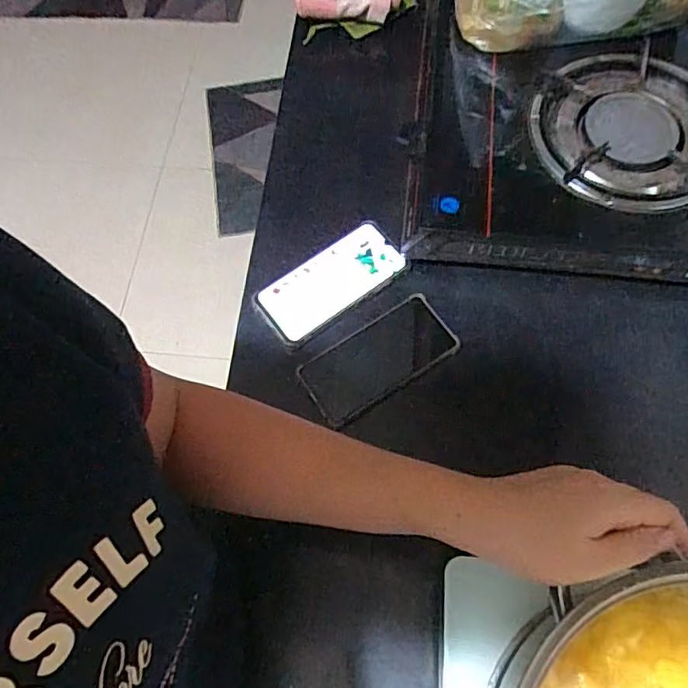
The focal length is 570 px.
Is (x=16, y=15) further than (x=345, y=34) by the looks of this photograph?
Yes

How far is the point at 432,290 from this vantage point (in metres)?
0.635

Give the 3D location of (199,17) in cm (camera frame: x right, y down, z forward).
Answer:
(-52.1, -117.6, 204.8)

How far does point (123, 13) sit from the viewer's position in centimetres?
212.5

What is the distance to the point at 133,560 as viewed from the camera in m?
0.241

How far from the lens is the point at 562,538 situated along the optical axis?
12.50 inches

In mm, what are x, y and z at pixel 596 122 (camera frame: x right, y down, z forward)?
(259, -227, 582)

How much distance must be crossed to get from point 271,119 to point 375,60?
1016 mm

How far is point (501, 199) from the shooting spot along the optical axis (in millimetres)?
566

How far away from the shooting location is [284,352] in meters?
0.602

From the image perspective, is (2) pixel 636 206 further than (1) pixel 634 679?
Yes

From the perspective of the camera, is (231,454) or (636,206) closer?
(231,454)

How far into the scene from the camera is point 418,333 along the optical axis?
0.602 metres

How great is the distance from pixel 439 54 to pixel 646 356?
17.09 inches

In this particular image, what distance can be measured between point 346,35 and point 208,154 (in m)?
1.030

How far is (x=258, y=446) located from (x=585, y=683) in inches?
9.50

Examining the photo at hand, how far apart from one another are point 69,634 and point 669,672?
12.89 inches

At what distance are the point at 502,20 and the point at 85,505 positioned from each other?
0.623m

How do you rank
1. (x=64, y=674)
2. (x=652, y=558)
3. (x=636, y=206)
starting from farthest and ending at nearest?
(x=636, y=206)
(x=652, y=558)
(x=64, y=674)

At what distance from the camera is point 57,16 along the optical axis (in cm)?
212.9

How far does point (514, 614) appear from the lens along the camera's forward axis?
0.455m

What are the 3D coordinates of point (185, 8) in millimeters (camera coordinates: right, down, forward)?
(-567, -1202, 2040)

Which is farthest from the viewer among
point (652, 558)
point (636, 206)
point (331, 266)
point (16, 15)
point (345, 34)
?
point (16, 15)
